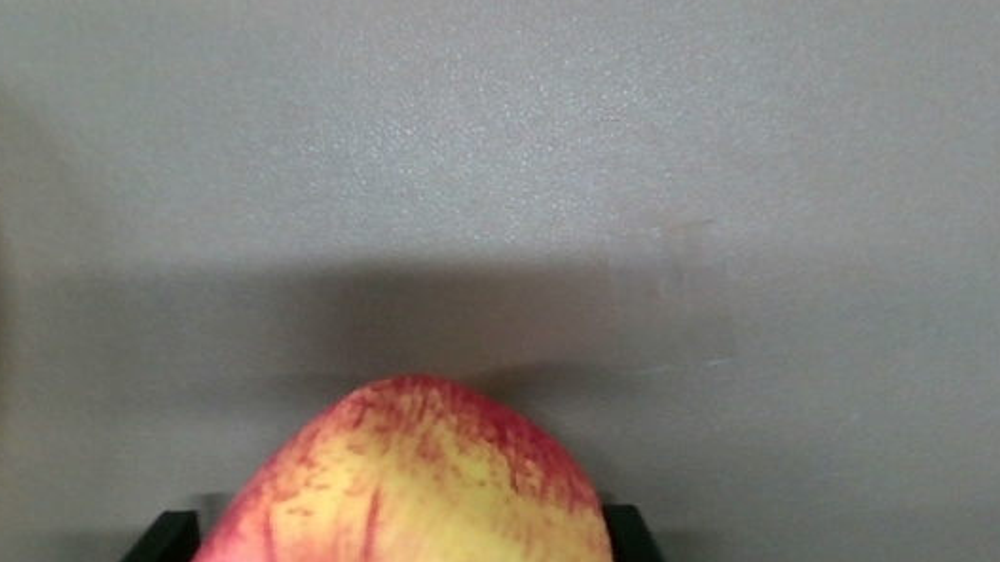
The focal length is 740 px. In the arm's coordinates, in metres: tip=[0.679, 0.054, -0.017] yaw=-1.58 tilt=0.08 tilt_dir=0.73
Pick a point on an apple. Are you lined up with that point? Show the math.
Apple: pixel (408, 549)
Where the gripper would land: (403, 529)
Gap right in the picture ≈ 0.010 m
Gap up in the picture ≈ 0.025 m (measured parallel to the ground, though from here the point appears below the landing spot)
Picture right, in the arm's axes = (cos(yaw), sin(yaw)) = (cos(-1.58), sin(-1.58)) = (-0.009, -1.000)
Picture up, in the arm's axes = (-sin(yaw), cos(yaw)) = (1.000, -0.009)
Move = gap right × picture right + gap up × picture up = 0.010 × (-0.009, -1.000) + 0.025 × (1.000, -0.009) = (0.025, -0.010) m
New position = tip + move = (0.679, 0.054) + (0.025, -0.010) = (0.704, 0.044) m
Length of the move = √(0.025² + (-0.010)²) = 0.027 m
Lined up (within 0.02 m)? 0.027 ≥ 0.02, so no
